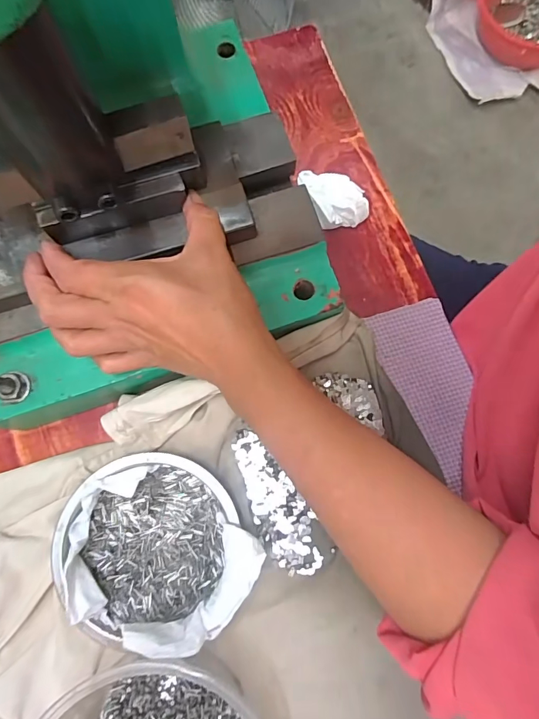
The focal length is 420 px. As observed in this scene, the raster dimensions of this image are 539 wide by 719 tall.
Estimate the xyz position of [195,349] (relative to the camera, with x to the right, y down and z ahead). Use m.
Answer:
(-0.041, -0.005, 0.232)

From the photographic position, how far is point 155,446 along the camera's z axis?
30.4 cm

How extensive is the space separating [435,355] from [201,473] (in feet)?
0.670

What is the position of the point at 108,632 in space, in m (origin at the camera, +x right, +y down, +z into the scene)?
(-0.104, 0.177, 0.271)

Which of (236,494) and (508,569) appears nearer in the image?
(508,569)

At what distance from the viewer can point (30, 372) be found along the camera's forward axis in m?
0.277

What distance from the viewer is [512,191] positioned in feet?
3.975

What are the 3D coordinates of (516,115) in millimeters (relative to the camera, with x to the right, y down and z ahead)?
(753, -742, 1271)

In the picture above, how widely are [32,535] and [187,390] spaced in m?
0.148

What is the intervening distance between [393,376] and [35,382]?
258 millimetres

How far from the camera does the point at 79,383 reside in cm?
27.6

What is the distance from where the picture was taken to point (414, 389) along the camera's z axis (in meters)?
0.328

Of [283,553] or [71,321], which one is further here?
[283,553]

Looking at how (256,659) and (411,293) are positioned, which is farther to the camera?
(411,293)

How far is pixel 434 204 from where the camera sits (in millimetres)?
1174

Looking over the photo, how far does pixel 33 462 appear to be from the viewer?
31.4cm

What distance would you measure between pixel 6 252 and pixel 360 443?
24.3 cm

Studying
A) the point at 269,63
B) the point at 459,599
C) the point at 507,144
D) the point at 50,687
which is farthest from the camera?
the point at 507,144

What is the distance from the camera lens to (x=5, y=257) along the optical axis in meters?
0.260

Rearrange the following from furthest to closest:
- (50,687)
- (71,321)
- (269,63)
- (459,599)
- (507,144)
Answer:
(507,144) → (269,63) → (50,687) → (71,321) → (459,599)

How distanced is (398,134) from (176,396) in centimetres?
126.4

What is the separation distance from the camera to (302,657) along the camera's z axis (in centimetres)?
28.5

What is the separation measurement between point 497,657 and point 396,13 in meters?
1.770
